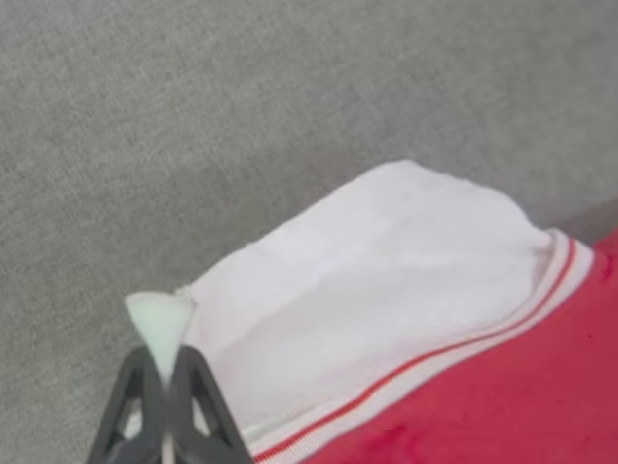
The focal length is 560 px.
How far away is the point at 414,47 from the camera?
0.261 m

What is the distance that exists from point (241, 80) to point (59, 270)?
0.352 feet

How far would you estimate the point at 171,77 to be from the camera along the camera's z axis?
0.229 meters

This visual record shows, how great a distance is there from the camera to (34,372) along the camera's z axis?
7.61 inches

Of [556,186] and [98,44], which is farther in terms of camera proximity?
[556,186]

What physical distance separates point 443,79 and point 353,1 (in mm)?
51

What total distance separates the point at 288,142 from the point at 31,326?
0.127 meters

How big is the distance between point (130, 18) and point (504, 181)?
16.9 centimetres

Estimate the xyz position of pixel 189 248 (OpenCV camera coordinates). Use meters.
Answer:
(-0.047, 0.006, 0.217)

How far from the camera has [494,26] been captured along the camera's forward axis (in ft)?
0.897

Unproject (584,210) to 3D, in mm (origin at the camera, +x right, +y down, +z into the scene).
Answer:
(112, -8, 268)

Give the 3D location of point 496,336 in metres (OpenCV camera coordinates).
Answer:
(0.069, 0.040, 0.232)

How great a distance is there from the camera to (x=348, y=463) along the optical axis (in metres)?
0.212

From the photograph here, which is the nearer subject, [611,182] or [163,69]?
[163,69]

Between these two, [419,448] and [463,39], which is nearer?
[419,448]

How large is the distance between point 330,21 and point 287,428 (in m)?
0.168

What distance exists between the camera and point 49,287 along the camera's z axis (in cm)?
20.0

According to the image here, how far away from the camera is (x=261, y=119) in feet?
0.772

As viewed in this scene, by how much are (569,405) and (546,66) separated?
143mm

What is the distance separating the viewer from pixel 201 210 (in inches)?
8.73

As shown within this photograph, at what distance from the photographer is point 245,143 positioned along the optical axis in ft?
0.760
